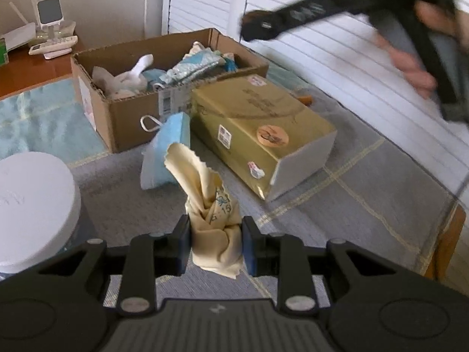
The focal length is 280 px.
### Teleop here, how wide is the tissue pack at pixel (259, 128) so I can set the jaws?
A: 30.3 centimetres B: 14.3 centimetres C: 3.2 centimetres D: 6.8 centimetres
B

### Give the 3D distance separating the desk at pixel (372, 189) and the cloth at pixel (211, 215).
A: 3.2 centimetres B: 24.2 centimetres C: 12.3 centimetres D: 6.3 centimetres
B

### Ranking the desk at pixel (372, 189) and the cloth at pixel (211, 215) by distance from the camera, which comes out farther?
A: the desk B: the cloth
A

